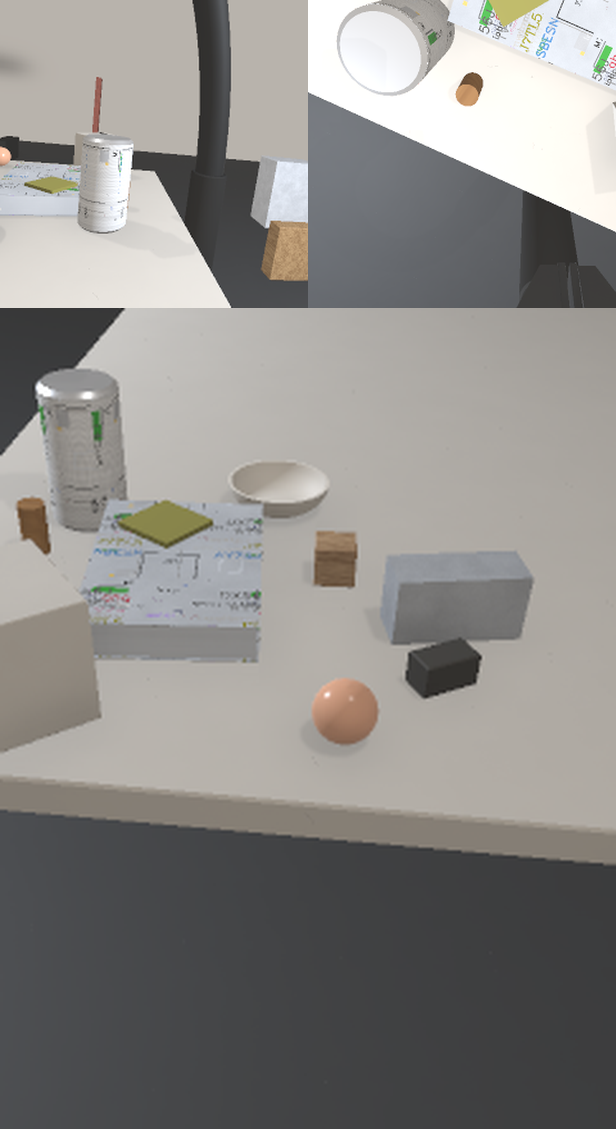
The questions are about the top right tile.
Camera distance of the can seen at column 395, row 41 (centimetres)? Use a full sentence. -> In camera coordinates, the can seen at column 395, row 41 has a depth of 29.1 centimetres.
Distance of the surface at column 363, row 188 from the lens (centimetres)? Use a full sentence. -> In camera coordinates, the surface at column 363, row 188 has a depth of 130.8 centimetres.
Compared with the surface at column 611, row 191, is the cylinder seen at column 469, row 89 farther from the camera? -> no
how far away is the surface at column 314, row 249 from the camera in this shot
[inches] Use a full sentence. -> Looking through the camera, the surface at column 314, row 249 is about 57.4 inches away.
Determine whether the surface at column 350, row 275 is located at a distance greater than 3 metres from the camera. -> no
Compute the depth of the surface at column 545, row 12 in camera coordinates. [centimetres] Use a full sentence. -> The surface at column 545, row 12 sits 34.9 centimetres from the camera.
